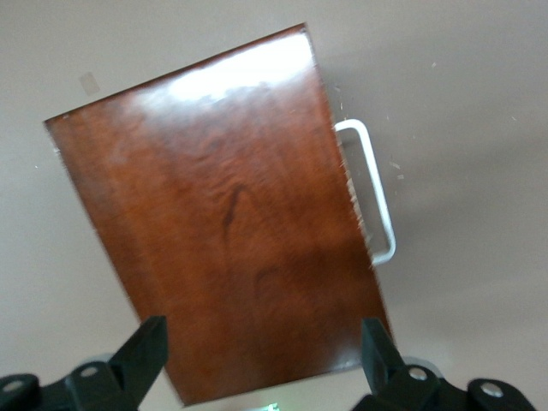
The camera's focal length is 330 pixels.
Q1. which is nearer, the surface at (344, 366) or the handle seen at (378, 188)
A1. The surface at (344, 366).

Q2. How far from the camera would you say the surface at (206, 215) is?
A2. Approximately 32.2cm.

Q3. What's the range from the camera to the surface at (514, 340)?
A3. Approximately 57.0cm.

Q4. Let me know whether the surface at (30, 201) is farther from the camera than 23cm. Yes or no?
A4. Yes.

Q5. What depth does the camera see the surface at (498, 64) at?
A5. Approximately 46.0cm.

